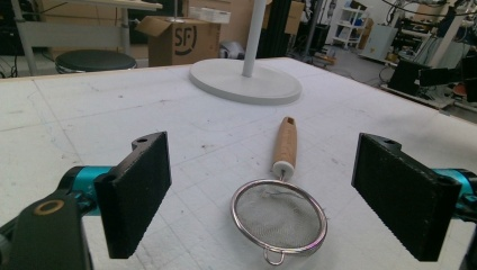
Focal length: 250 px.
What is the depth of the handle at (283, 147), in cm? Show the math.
Physical size ≈ 2.1 cm
Endpoints: (276, 147), (296, 149)
Size in the image = √((296 − 276)² + (149 − 147)²) = 20 px
Depth = focal length × physical size ÷ size in the image = 250 × 2.1 ÷ 20 = 26.2 cm
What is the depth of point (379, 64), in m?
3.967
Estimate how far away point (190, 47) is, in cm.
182.6
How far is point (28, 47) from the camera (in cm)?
149.7
